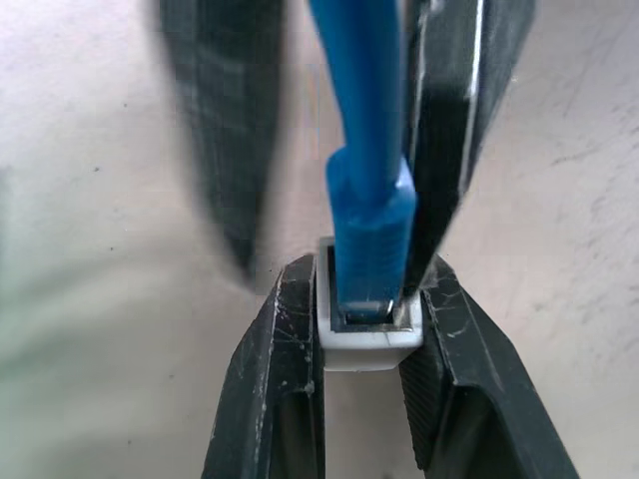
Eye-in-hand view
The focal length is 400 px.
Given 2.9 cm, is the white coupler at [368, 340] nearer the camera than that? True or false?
False
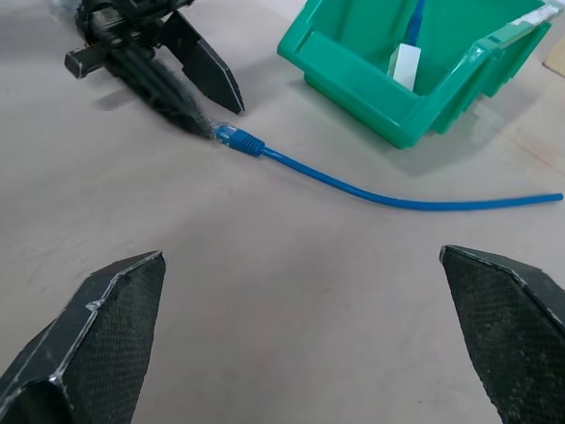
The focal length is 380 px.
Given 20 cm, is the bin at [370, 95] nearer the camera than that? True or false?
False
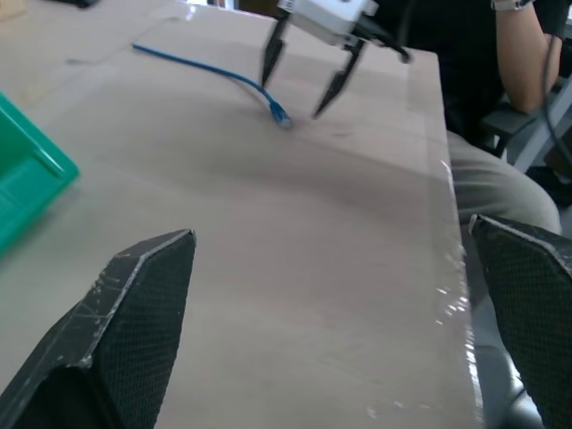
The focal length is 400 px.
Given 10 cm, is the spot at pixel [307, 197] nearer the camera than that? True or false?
False
